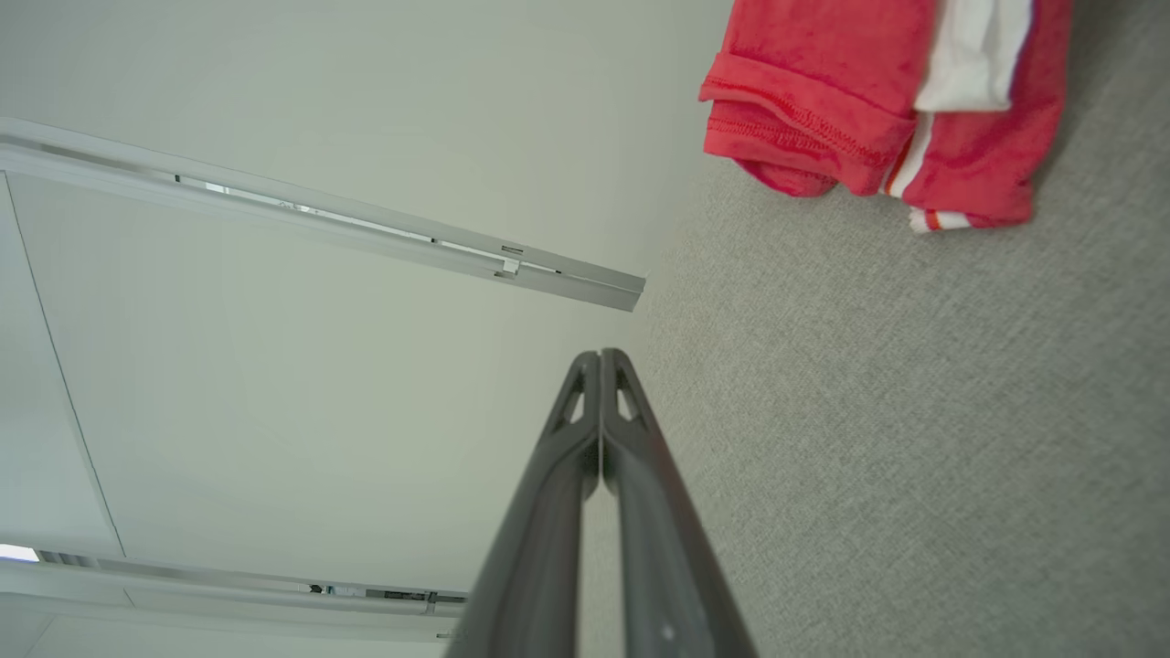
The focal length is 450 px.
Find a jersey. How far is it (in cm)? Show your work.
Position in the image: (823, 90)
Edge pixels: (709, 116), (1060, 116)
Apparent size = 1060 - 709 = 351 px
Real size ≈ 14.3 cm
Depth = focal length * real size / apparent size = 450 * 14.3 / 351 = 18.3 cm
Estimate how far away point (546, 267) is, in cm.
79.6
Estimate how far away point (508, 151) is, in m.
0.690
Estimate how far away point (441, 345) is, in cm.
87.1
